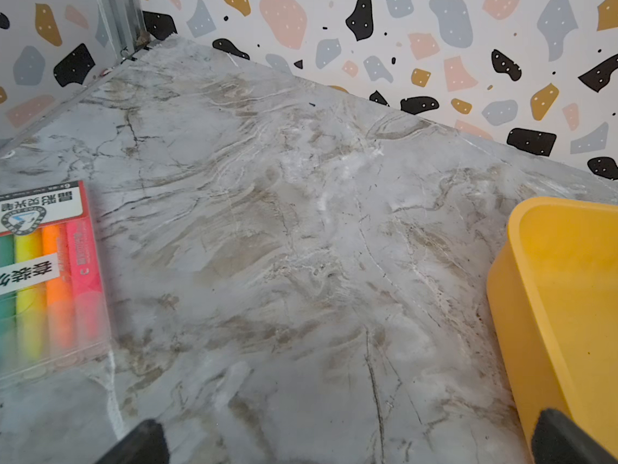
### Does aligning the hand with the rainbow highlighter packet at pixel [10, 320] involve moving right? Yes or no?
No.

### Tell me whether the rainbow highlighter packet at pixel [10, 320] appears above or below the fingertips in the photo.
Above.

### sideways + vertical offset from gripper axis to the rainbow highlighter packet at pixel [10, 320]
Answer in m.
Left: 0.191 meters, then down: 0.051 meters.

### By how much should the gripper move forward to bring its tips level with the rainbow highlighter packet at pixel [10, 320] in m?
0.103 meters.

